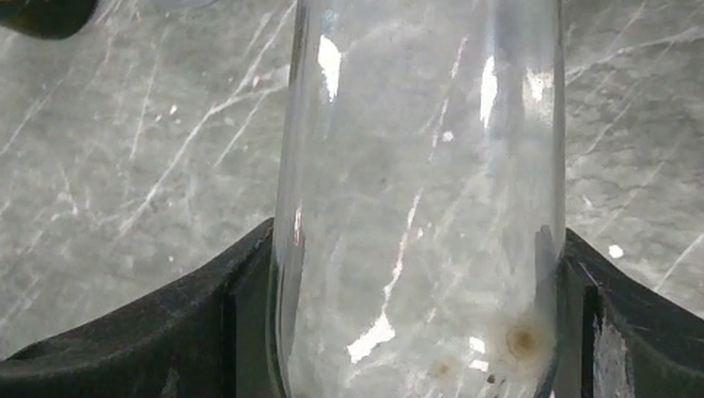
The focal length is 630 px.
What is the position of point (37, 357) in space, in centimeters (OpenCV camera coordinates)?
(-3.5, 1.8, 7.9)

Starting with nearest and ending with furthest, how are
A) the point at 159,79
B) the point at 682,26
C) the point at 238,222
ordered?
the point at 682,26, the point at 238,222, the point at 159,79

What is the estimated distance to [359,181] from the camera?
4.46 inches

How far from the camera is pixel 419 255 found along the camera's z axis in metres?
0.111

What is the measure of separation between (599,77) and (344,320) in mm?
274

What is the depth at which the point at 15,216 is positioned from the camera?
0.513m

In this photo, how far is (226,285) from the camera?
0.107 m

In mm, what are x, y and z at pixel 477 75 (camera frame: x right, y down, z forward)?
(23, -23, 115)

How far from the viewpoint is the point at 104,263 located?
471mm

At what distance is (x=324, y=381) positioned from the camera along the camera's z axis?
0.373 ft

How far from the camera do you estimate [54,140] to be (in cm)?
50.5

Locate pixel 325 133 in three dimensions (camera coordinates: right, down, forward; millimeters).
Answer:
(-4, -12, 116)

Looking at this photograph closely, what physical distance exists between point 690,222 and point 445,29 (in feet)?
0.819

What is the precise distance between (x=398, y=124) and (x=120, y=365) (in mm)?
60

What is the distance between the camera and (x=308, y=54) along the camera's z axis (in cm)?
12.1

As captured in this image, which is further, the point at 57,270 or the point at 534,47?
the point at 57,270

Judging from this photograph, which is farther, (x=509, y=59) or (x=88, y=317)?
(x=88, y=317)

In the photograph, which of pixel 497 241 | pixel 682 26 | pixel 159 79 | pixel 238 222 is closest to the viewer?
pixel 497 241

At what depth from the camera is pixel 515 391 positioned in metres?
0.109

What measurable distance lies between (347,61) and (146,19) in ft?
1.334

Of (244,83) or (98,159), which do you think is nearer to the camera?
(244,83)

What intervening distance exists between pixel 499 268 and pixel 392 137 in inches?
1.18

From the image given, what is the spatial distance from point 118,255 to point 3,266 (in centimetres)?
10.7
